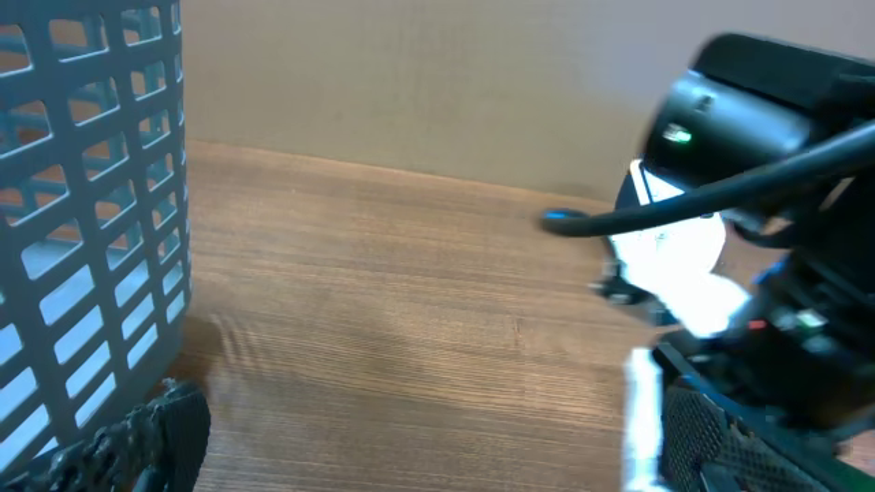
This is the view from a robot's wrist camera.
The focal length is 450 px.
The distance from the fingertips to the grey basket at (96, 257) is 6.9 in.
